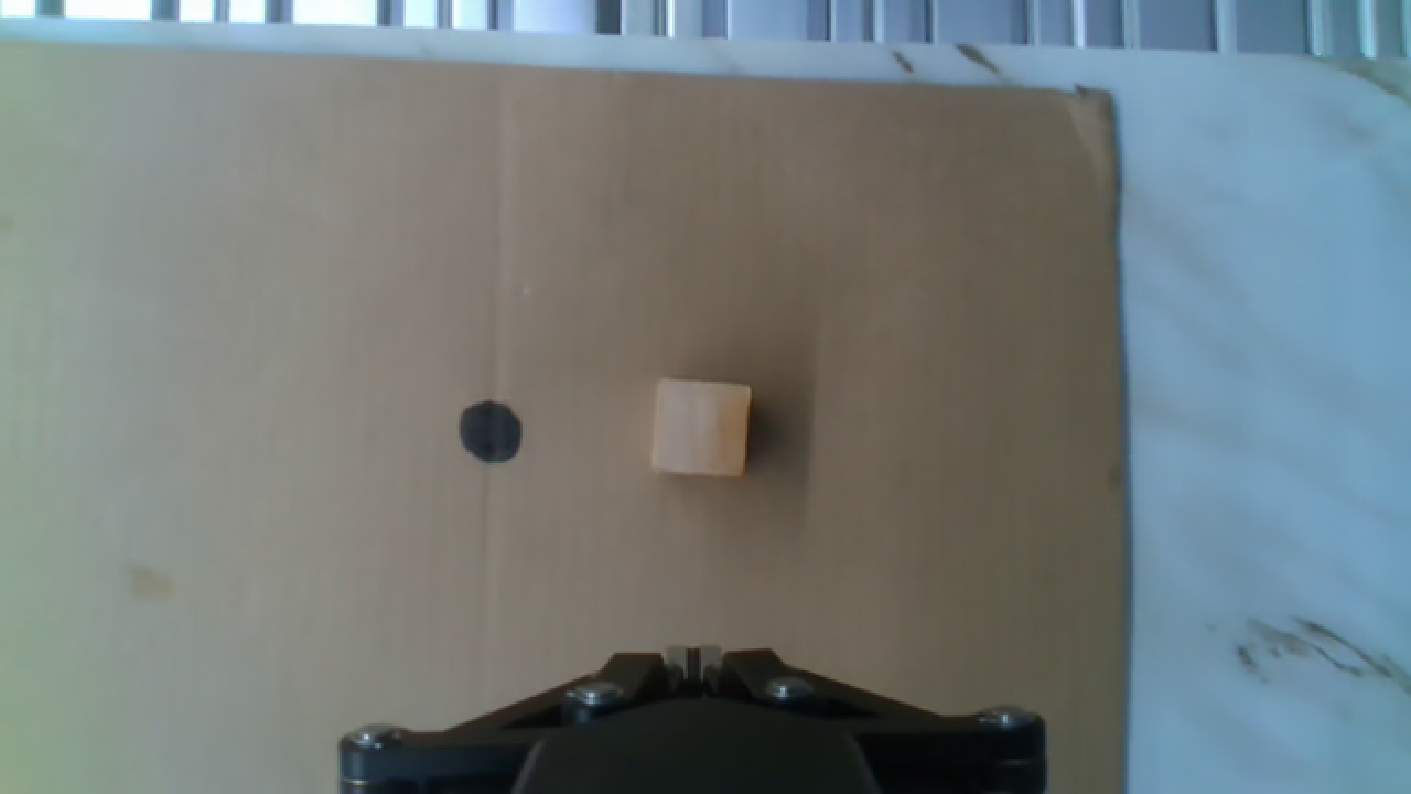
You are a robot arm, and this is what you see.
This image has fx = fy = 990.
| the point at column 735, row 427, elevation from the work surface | 0.030 m |
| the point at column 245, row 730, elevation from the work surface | 0.000 m |
